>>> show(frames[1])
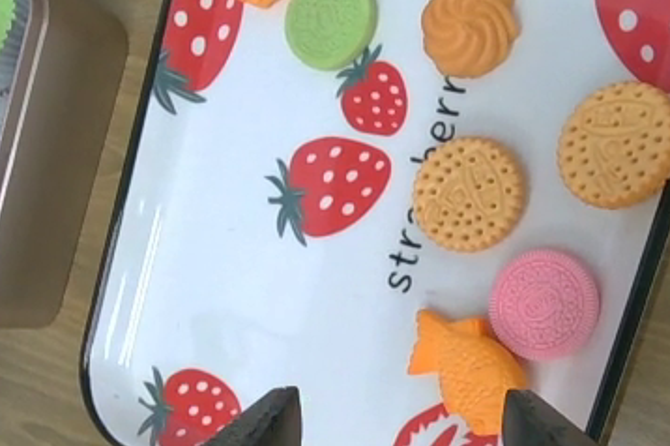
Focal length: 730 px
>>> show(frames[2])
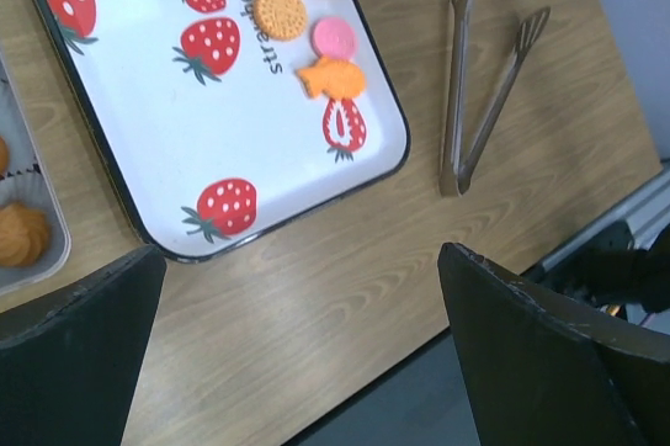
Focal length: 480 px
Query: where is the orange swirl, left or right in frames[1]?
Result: right
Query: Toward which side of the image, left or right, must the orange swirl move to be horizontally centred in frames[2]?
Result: right
